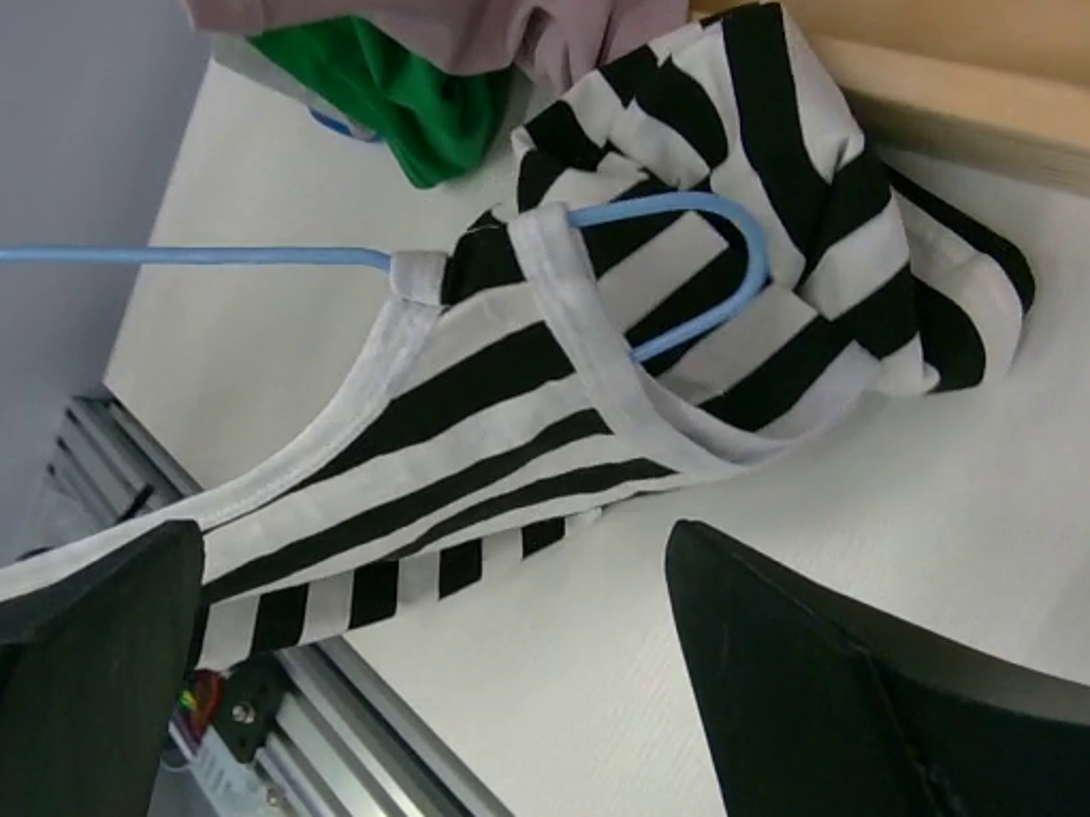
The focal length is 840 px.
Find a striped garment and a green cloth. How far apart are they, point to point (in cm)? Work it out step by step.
Striped garment: pixel (491, 419), depth ~ 21.8 cm
Green cloth: pixel (436, 120), depth ~ 40.4 cm
Difference across the image ~ 14.9 cm
Depth difference = 40.4 - 21.8 = 18.6 cm
Distance = sqrt(difference across the image**2 + depth difference**2) = sqrt(14.9**2 + 18.6**2) = 23.8 cm
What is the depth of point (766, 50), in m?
0.26
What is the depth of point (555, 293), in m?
0.18
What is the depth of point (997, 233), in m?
0.29
